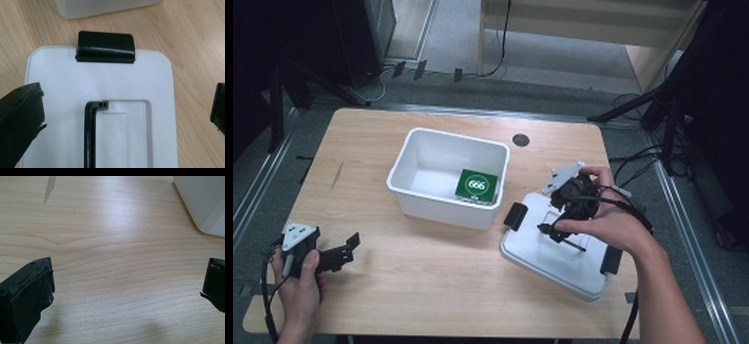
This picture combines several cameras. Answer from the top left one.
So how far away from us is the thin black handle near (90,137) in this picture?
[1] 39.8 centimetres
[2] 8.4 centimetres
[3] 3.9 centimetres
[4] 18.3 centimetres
4
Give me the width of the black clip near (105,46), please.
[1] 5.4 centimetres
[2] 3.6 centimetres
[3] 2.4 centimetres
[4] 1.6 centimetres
2
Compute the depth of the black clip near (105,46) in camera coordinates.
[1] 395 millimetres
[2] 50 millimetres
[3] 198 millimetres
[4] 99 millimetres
3
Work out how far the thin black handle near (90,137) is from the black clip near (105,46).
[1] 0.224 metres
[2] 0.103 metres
2
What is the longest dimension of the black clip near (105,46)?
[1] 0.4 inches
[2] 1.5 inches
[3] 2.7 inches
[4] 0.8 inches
3
